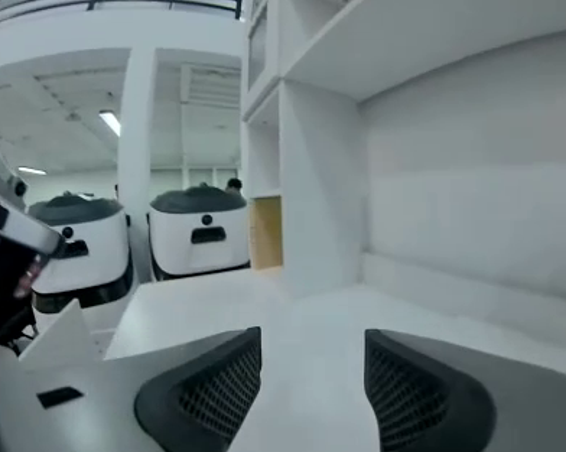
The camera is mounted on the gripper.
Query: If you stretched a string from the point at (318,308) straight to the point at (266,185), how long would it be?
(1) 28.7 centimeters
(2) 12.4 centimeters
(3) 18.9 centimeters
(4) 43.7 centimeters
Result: 4
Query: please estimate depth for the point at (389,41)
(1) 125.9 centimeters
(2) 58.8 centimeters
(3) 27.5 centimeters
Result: 3
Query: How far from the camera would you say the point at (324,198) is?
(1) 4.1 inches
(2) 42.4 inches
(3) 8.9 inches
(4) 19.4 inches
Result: 4
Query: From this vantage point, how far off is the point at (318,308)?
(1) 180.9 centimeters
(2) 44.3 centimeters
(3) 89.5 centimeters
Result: 2
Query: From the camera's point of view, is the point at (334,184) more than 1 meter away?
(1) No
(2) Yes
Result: 1
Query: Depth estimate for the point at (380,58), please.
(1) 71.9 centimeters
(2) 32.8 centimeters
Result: 2
